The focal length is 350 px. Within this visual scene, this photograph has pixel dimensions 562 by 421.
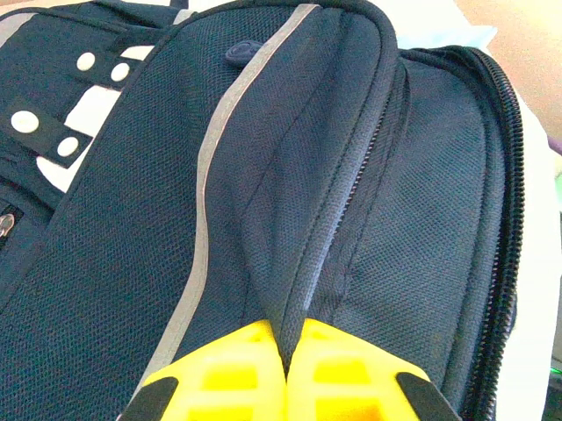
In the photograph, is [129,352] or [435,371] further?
[129,352]

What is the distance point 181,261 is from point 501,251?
0.368ft

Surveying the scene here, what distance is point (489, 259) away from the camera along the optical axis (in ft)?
0.334

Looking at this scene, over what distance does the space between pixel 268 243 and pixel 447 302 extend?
0.054 m

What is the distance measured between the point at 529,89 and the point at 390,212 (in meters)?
0.643

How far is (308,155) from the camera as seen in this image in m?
0.107

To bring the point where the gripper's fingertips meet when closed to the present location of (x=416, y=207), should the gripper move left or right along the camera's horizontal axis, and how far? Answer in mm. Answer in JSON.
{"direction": "right", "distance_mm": 41}

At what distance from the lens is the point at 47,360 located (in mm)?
132

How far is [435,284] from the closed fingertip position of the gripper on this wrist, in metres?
0.045

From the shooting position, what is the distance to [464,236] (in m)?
0.104

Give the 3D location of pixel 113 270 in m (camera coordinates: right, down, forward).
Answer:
(-0.068, 0.025, 0.140)

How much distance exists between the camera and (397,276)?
99 millimetres

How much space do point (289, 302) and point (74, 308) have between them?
104mm

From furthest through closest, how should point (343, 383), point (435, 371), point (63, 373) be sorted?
point (63, 373)
point (435, 371)
point (343, 383)

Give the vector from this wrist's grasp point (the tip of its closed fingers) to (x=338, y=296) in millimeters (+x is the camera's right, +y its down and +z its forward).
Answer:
(14, -11, 3)

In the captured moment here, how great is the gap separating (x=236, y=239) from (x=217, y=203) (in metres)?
0.016

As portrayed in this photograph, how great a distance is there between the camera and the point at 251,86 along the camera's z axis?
4.97 inches

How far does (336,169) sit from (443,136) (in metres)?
0.051

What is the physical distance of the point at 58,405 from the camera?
129 millimetres

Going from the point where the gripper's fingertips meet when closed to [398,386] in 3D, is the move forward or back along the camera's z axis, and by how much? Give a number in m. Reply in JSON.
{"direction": "back", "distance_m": 0.034}

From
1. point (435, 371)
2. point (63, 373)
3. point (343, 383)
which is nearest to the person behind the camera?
point (343, 383)

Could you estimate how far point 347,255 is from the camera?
100 mm

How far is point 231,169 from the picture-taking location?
0.120m

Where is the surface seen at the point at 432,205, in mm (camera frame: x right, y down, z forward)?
(48, -1, 109)

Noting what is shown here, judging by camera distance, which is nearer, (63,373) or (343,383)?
(343,383)

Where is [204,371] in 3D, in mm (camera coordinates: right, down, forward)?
(-15, 31, 66)
